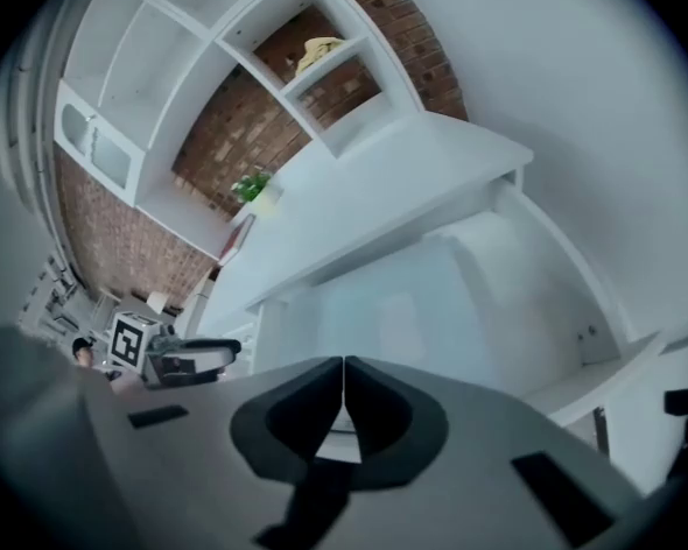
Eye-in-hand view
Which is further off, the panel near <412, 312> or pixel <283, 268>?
Pixel <283, 268>
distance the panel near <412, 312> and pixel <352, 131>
Approx. 0.657 m
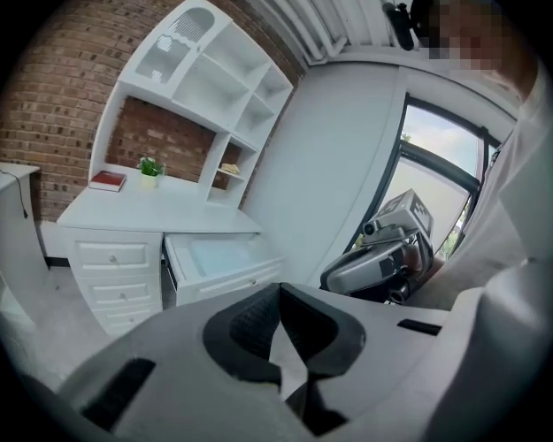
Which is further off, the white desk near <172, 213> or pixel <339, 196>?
Pixel <339, 196>
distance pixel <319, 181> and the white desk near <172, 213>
Approx. 0.989 m
